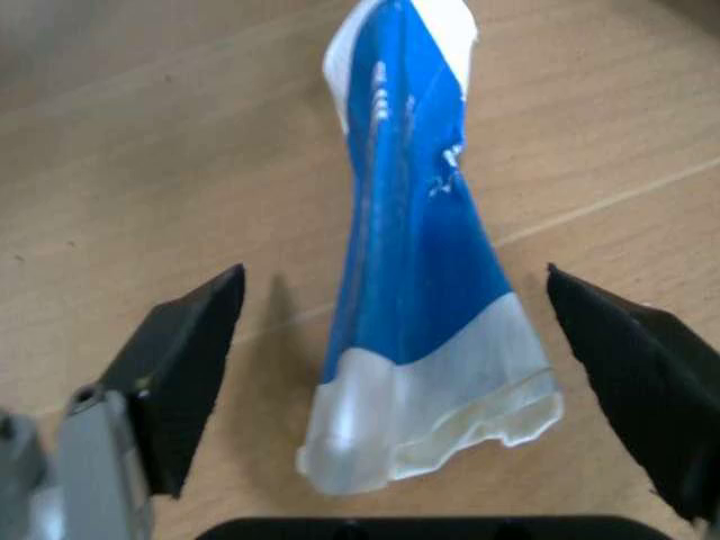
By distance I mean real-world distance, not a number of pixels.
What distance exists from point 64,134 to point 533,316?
252mm

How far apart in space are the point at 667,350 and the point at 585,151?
111 mm

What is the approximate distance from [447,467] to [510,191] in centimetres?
9.3

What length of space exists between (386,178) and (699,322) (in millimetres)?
126

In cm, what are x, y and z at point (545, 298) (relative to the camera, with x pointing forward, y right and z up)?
(14.4, 7.5, -0.8)

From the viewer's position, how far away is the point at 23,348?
0.159 m

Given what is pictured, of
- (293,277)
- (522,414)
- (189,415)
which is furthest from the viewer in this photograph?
(293,277)

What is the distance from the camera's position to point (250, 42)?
212 millimetres

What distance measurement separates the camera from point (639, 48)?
0.599 feet

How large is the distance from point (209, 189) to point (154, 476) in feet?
0.413

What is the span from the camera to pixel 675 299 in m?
0.139

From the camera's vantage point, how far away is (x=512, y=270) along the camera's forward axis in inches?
5.88

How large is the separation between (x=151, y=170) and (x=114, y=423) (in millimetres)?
149

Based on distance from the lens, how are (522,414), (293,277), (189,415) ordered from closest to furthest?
(189,415)
(522,414)
(293,277)

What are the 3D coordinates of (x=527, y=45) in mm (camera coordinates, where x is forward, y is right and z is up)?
(190, 90, 90)

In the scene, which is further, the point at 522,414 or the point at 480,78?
the point at 480,78

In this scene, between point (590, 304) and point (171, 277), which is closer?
point (590, 304)

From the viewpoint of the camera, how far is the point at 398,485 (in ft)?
0.416

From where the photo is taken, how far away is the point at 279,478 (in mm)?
131

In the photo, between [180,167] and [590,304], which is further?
[180,167]

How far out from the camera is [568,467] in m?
0.124

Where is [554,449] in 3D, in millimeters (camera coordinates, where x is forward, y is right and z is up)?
(126, 69, -46)

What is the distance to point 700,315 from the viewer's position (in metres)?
0.136
